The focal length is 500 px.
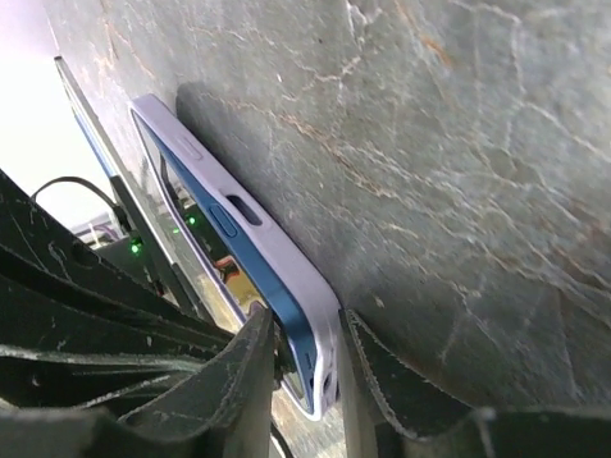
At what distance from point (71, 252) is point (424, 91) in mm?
120

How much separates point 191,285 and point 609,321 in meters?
0.349

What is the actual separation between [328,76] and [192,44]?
85 mm

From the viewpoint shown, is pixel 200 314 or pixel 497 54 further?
pixel 200 314

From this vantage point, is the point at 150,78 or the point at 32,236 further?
the point at 150,78

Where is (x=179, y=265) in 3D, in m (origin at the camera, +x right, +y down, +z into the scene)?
(-0.100, 0.029, 0.402)

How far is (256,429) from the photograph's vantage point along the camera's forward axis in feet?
0.328

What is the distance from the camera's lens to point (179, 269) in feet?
1.345

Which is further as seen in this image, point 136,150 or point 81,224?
point 81,224

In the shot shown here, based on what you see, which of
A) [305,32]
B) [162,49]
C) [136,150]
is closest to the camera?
[305,32]

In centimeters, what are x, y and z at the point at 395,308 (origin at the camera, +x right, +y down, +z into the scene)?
(2.2, 2.0, 12.3)

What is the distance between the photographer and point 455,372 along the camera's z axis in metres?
0.110

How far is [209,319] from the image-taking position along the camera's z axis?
382mm

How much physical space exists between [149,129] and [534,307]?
0.175 m

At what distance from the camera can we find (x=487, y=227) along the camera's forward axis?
84 millimetres

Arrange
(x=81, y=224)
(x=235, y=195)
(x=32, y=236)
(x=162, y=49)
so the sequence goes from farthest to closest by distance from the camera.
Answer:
(x=81, y=224) > (x=162, y=49) > (x=235, y=195) > (x=32, y=236)

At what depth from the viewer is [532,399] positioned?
9.1cm

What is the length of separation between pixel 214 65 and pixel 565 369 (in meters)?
0.135

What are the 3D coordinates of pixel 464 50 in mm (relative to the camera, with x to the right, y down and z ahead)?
(24, -26, 75)

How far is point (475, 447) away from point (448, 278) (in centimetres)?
6.2

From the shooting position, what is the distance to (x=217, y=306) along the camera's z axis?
333 millimetres

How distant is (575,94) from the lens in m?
0.062

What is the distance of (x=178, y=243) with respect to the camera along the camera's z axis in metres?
0.371
